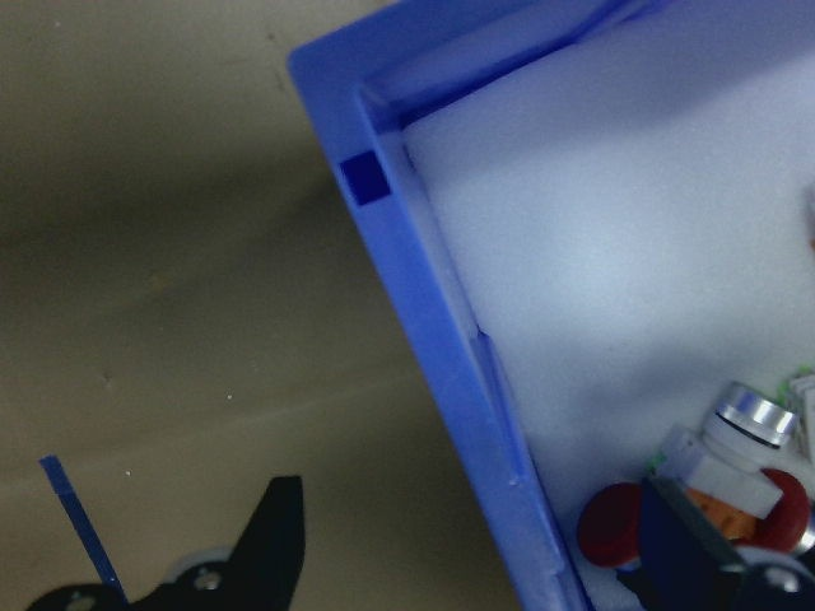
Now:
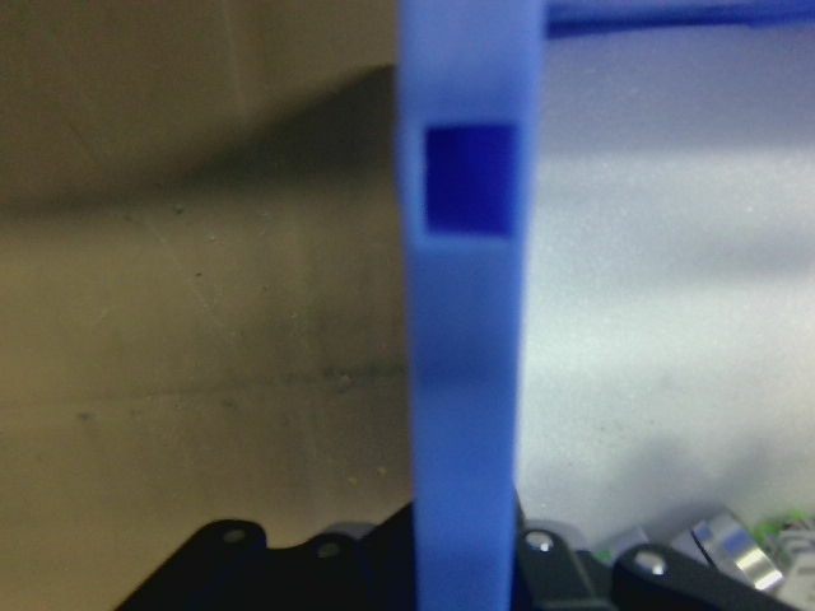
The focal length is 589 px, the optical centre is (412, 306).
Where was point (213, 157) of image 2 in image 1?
out of view
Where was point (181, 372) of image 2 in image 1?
out of view
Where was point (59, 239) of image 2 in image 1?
out of view
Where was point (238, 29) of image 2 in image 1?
out of view
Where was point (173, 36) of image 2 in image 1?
out of view
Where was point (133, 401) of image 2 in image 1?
out of view
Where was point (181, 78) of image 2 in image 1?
out of view
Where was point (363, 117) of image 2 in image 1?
out of view
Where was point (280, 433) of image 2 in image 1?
out of view
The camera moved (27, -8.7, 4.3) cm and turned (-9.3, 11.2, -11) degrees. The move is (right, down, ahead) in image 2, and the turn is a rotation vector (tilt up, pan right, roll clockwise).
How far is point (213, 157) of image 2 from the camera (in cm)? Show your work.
Match in image 1: out of view, so can't triangulate
Estimated depth ~ 20.3 cm
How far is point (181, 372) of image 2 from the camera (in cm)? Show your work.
Match in image 1: out of view, so can't triangulate
Estimated depth ~ 23.5 cm
